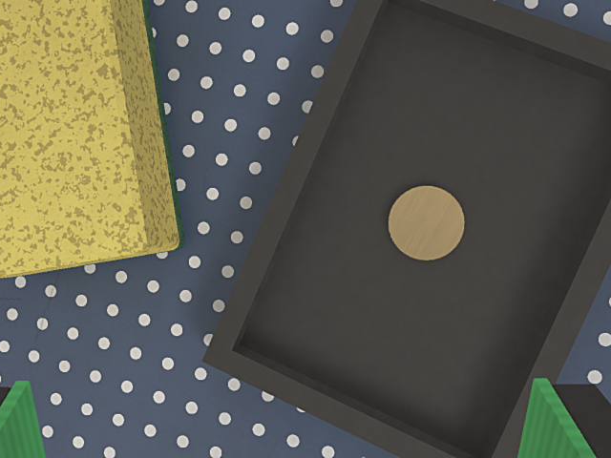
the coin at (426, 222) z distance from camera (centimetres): 21
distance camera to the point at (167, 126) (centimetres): 22
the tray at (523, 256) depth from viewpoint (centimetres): 21
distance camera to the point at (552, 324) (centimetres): 19
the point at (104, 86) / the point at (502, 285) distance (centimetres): 14
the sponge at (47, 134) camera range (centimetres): 19
